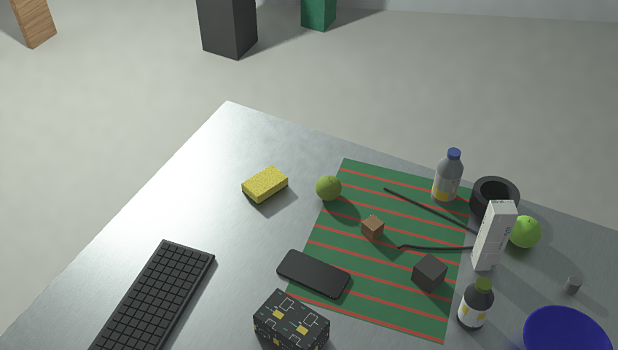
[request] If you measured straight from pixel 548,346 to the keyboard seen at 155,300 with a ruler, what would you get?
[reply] About 78.9 centimetres.
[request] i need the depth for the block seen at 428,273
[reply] About 119.5 centimetres.
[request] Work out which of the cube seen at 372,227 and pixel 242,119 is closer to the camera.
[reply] The cube seen at 372,227.
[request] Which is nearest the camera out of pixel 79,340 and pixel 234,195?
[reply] Pixel 79,340.
